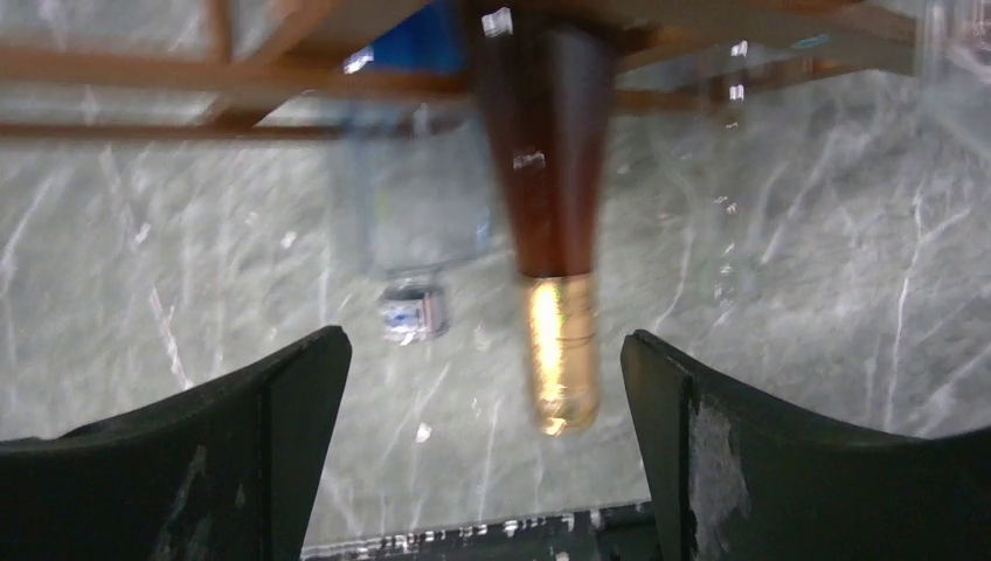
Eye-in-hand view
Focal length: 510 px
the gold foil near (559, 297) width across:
2.5 cm
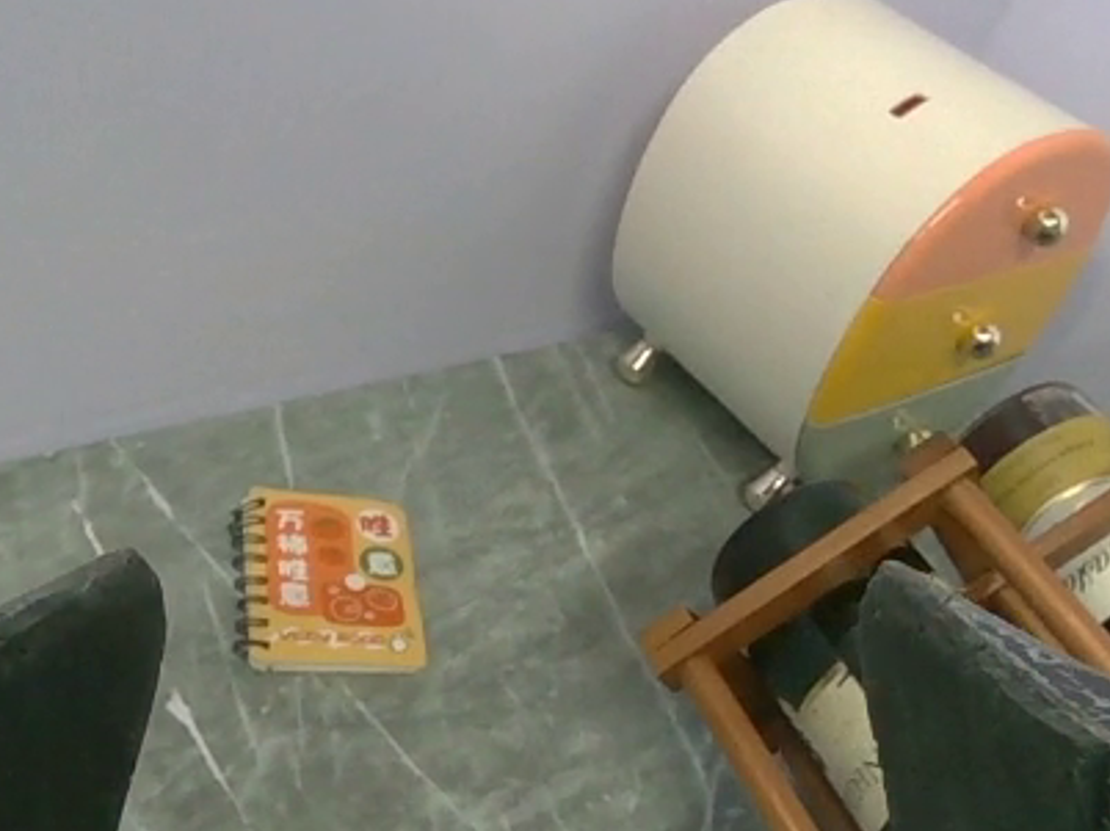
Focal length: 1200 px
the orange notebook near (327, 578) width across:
8.3 cm
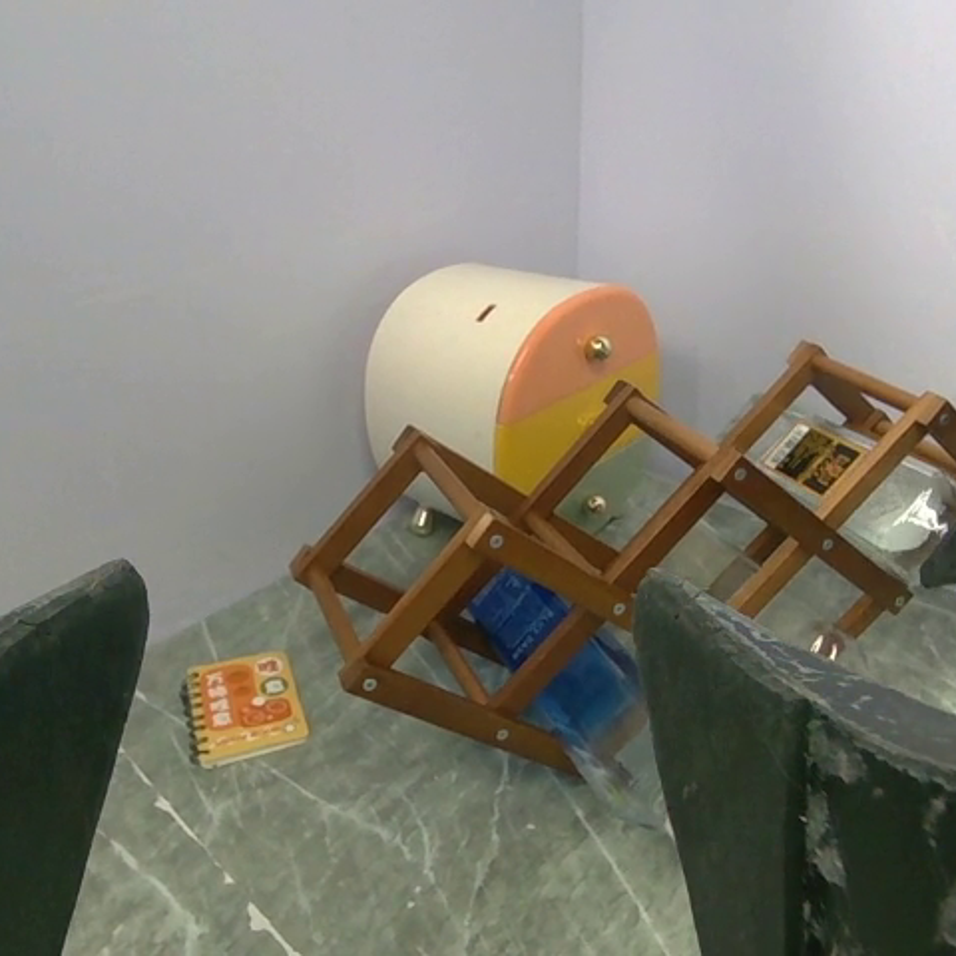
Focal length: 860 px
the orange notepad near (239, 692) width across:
8.2 cm
